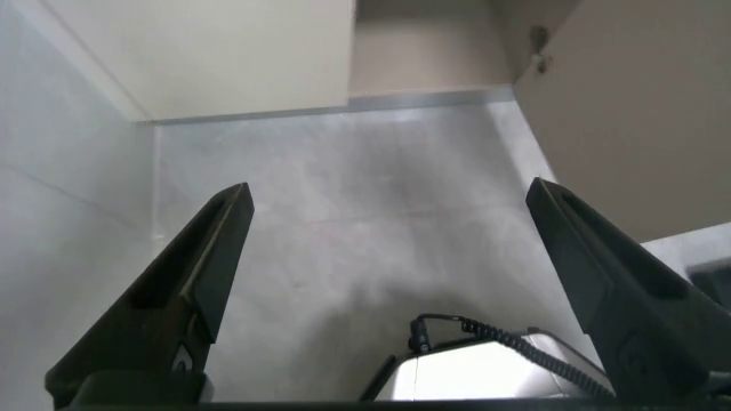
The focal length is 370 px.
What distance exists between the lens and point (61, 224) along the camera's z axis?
0.500m

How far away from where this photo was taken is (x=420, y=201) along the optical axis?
0.841m

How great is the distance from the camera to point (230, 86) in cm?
65.4

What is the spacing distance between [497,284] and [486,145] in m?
0.327

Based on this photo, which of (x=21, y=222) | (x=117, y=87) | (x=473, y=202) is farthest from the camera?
(x=473, y=202)

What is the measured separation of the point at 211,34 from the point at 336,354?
0.602 metres

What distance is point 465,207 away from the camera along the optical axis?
0.849m

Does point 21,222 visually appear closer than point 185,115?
Yes

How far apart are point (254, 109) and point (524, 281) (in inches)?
26.76

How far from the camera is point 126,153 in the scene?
0.685 metres

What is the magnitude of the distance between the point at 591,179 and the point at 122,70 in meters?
0.806

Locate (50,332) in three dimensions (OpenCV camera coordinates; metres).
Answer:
(-0.395, 0.154, 0.466)

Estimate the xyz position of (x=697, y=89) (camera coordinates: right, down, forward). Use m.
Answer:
(0.423, -0.154, 0.471)

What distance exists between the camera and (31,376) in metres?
0.432

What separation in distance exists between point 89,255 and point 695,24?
0.874m

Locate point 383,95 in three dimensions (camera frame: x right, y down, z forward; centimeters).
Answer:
(3.8, -23.7, 76.7)

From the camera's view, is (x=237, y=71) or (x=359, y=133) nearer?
(x=237, y=71)

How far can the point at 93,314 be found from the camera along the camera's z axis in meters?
0.548

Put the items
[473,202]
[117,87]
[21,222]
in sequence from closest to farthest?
[21,222] → [117,87] → [473,202]

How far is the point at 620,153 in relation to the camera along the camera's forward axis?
0.597m

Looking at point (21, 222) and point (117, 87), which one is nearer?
point (21, 222)

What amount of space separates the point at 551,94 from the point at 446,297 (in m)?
0.452

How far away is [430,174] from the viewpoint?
859 millimetres
